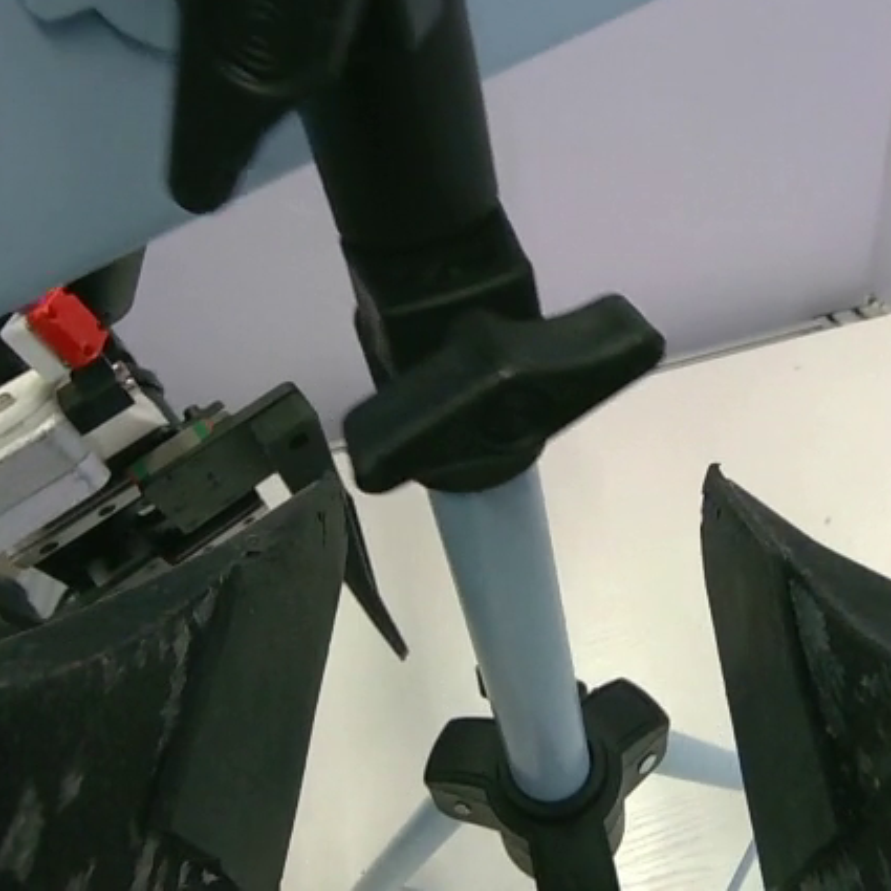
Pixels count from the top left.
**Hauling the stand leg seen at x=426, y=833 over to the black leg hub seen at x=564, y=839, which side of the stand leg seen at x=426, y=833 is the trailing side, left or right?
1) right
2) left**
2)

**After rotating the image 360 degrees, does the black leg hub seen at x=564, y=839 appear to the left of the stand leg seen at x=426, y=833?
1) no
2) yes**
1)

